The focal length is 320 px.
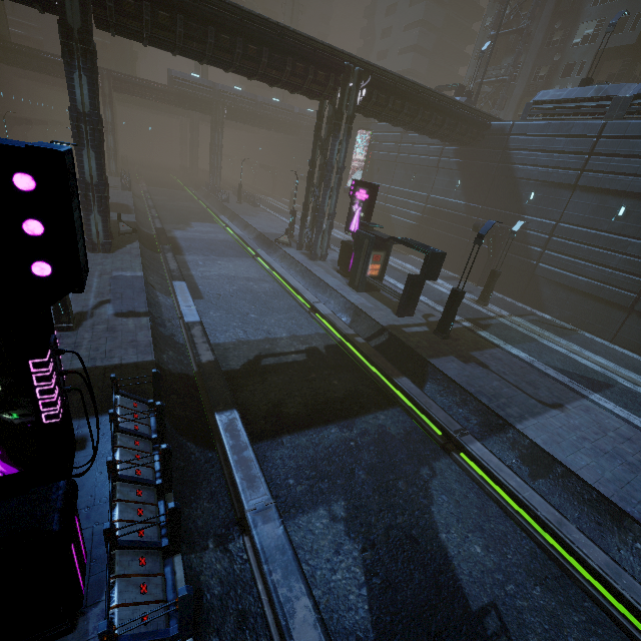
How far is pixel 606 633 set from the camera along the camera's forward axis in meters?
6.57

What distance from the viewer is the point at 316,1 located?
6606 cm

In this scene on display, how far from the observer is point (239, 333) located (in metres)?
14.7

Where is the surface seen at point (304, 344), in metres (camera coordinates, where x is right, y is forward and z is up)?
(-0.72, 14.88, -1.09)

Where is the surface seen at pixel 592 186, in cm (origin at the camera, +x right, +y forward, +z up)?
(1692, 1994, 832)

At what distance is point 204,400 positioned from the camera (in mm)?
10133

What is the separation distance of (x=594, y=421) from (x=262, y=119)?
54305 millimetres

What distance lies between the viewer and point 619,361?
56.7 feet

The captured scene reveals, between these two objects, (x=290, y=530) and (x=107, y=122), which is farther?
(x=107, y=122)

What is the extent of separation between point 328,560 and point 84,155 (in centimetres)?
1921

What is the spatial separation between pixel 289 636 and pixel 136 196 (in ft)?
143

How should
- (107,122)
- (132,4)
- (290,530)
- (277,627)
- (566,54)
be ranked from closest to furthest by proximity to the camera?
(277,627), (290,530), (132,4), (566,54), (107,122)

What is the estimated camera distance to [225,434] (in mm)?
8414

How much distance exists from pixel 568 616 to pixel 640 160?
22.8 metres

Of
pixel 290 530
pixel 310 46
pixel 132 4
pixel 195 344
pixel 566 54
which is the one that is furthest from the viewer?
pixel 566 54

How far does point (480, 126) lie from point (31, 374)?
30814mm

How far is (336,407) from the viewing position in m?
11.3

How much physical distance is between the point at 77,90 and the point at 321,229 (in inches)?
567

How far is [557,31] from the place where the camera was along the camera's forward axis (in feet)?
109

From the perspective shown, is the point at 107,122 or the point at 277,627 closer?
the point at 277,627

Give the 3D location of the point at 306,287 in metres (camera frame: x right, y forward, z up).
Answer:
(-0.88, 20.89, 2.12)

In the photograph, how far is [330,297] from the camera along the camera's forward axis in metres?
19.2

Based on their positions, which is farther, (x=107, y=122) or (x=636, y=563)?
(x=107, y=122)
